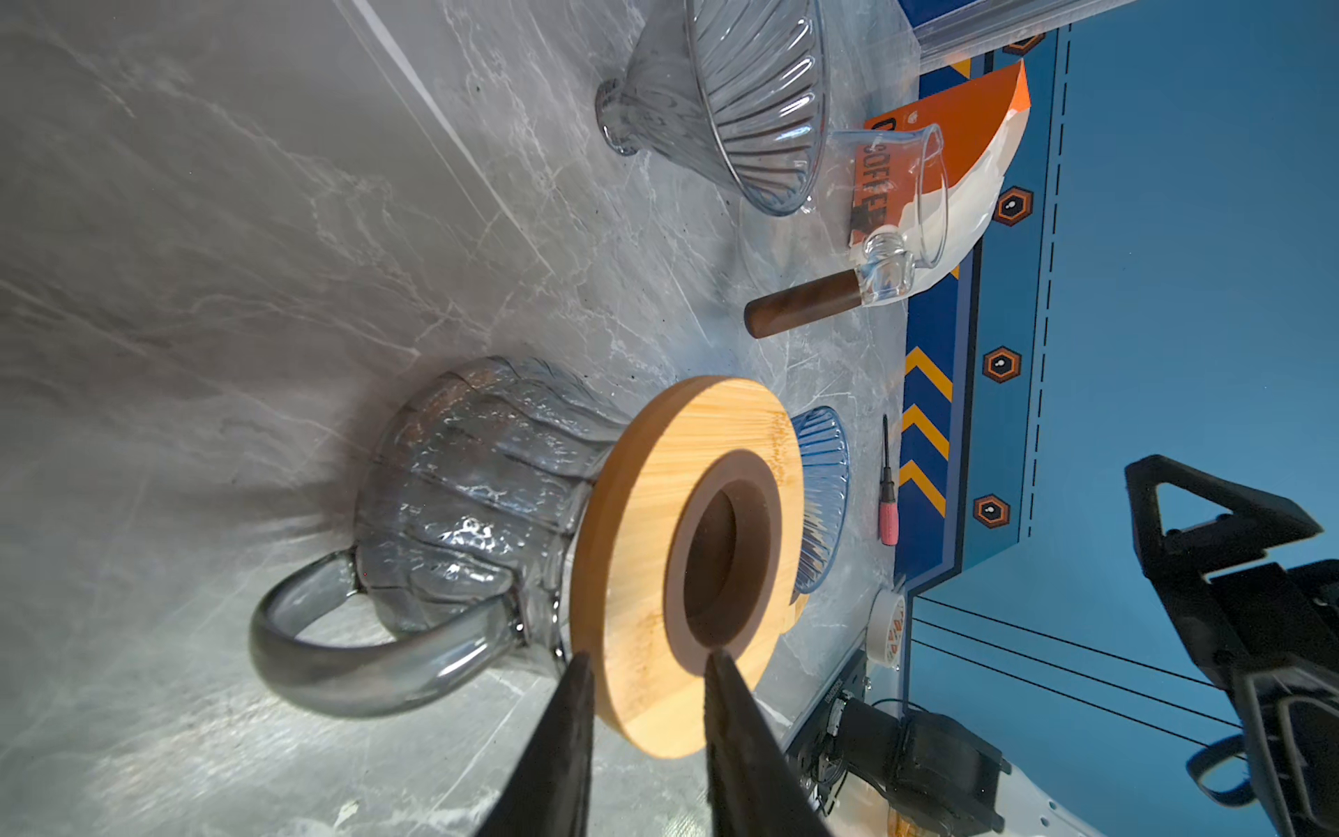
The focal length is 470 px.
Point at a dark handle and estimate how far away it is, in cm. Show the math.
Location: (797, 306)
Endpoints: (745, 323), (859, 286)
Span in the image = sqrt((859 - 745)^2 + (323 - 286)^2) = 120 px
True span: about 6.4 cm
Depth = focal length * true span / span in the image = 470 * 6.4 / 120 = 25.1 cm
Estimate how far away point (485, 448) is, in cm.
13.8
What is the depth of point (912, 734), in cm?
45.1
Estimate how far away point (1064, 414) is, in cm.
61.5
